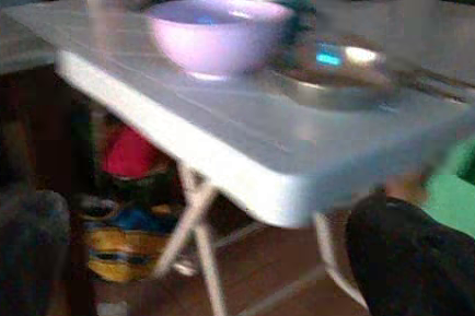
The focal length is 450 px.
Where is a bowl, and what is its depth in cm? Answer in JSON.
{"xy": [218, 38], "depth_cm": 43.1}
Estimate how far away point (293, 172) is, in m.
0.329
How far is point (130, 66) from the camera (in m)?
0.532
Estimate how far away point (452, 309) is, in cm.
6.6
